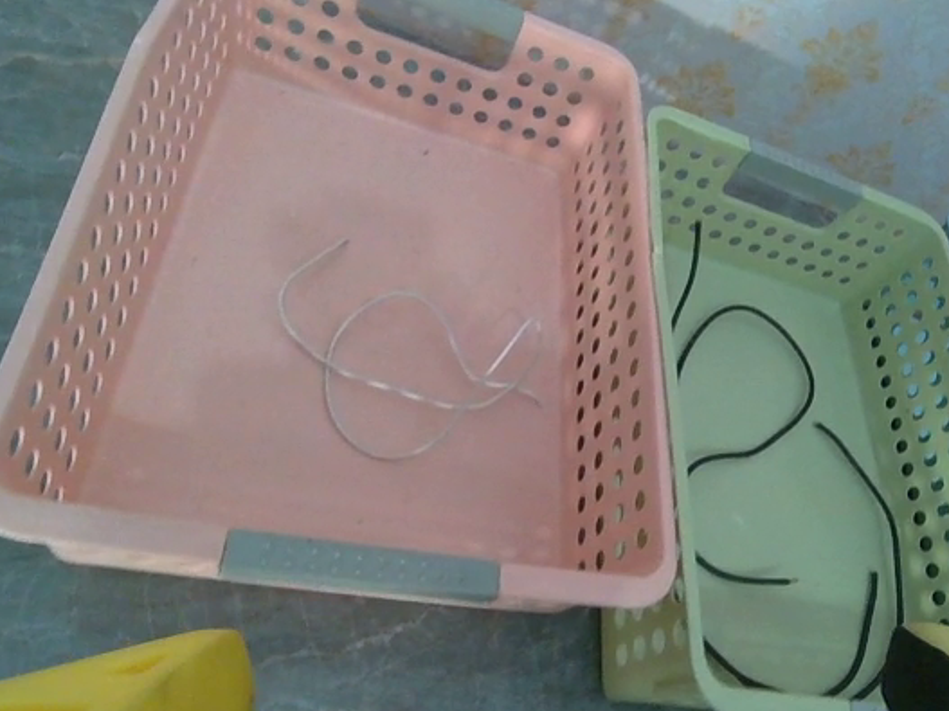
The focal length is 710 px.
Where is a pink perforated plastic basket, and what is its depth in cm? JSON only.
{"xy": [276, 128], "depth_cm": 36.2}
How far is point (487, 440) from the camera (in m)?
0.329
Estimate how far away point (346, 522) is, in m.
0.288
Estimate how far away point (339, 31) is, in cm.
35.5
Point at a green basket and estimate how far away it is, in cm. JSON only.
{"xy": [852, 269], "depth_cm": 45.8}
